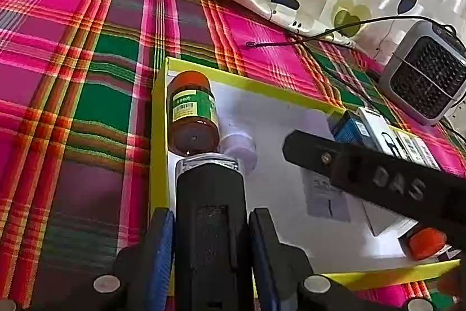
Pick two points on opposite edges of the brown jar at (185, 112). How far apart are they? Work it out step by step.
True size ≈ 2.8 cm
Edge pixels: (168, 114), (215, 111)
Apparent size = sqrt((215 - 168)^2 + (114 - 111)^2) = 47 px
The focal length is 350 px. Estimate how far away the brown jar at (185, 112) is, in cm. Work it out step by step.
Distance from the camera = focal length * true size / apparent size = 350 * 2.8 / 47 = 20.9 cm
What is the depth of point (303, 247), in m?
0.200
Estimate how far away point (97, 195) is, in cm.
17.5
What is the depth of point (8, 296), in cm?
11.7
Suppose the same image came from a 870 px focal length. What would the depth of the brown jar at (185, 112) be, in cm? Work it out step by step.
Distance from the camera = focal length * true size / apparent size = 870 * 2.8 / 47 = 51.8 cm
